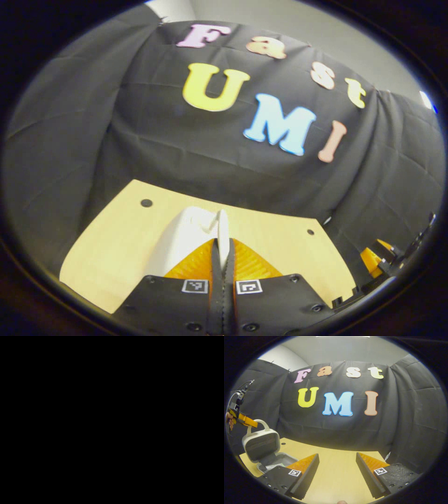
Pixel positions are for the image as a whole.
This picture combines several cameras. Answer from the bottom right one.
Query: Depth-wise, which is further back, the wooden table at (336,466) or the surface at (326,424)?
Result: the surface at (326,424)
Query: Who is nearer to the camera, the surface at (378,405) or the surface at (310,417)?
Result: the surface at (378,405)
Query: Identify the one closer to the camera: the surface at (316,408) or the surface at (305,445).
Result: the surface at (305,445)
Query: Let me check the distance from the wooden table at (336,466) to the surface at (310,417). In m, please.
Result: 0.644 meters
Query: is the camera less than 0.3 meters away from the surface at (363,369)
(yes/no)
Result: no
